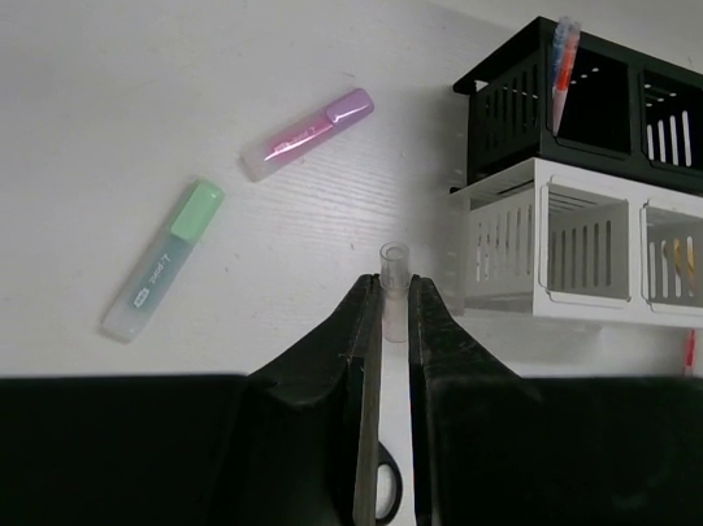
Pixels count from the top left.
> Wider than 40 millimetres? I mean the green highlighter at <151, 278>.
Nope
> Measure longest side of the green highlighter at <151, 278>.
120 millimetres
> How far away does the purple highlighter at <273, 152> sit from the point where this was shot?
390 millimetres
